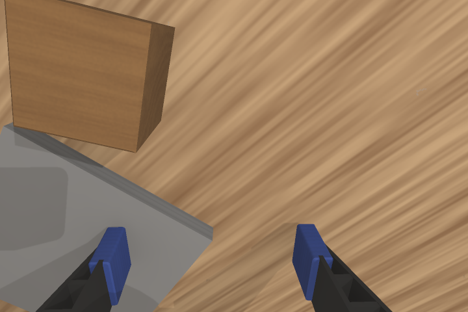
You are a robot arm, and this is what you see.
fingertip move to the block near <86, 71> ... 29 millimetres to the left, then 72 millimetres up, then 23 millimetres back
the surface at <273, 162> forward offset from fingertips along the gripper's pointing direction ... 6 millimetres
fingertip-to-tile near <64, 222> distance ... 61 millimetres
